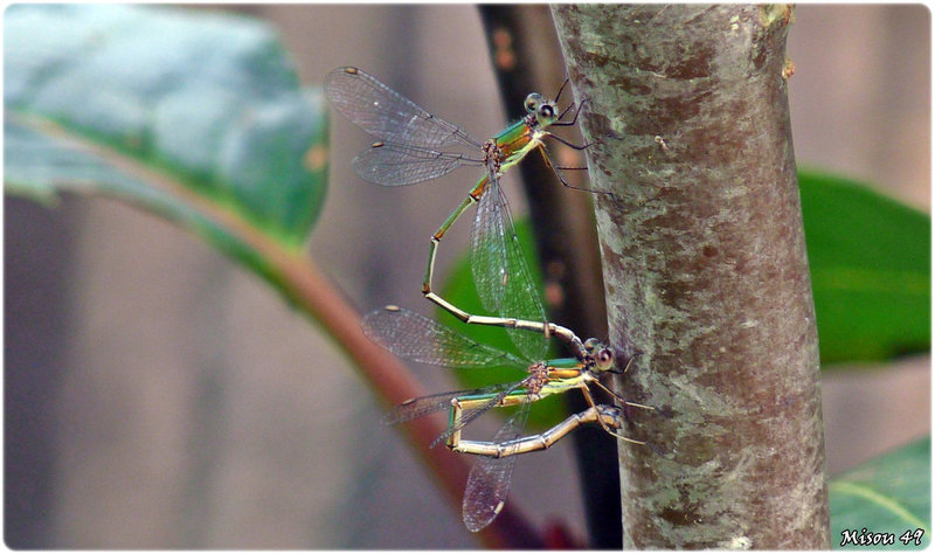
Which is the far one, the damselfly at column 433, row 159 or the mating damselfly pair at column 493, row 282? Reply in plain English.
Between the damselfly at column 433, row 159 and the mating damselfly pair at column 493, row 282, the object deeper in the scene is the damselfly.

